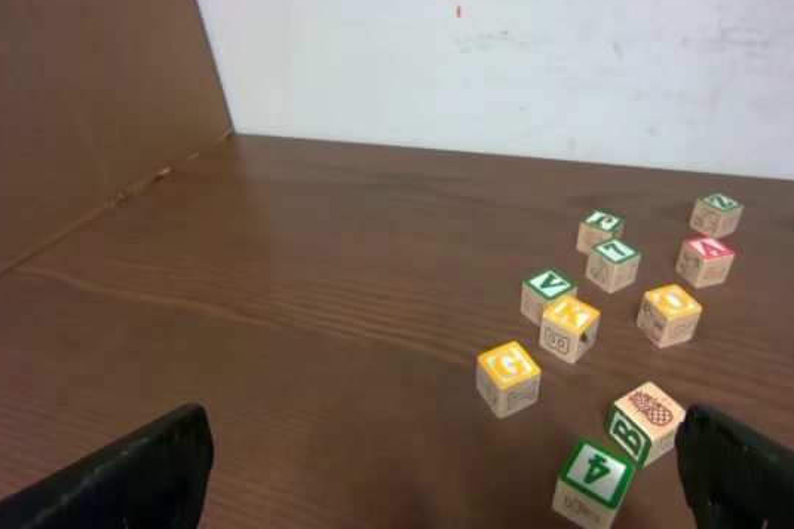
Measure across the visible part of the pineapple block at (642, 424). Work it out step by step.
True size: about 3.8 cm
Endpoints: (622, 445), (669, 398)
Size in pixels = sqrt((669 - 622)^2 + (445 - 398)^2) = 66 px
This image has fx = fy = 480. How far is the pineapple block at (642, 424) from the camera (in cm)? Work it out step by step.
Distance = focal length * true size / size in pixels = 480 * 3.8 / 66 = 27.6 cm
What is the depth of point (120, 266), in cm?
45.5
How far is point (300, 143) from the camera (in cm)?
68.1
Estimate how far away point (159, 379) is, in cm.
34.1
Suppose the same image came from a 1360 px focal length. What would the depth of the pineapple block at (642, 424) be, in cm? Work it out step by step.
Distance = focal length * true size / size in pixels = 1360 * 3.8 / 66 = 78.3 cm
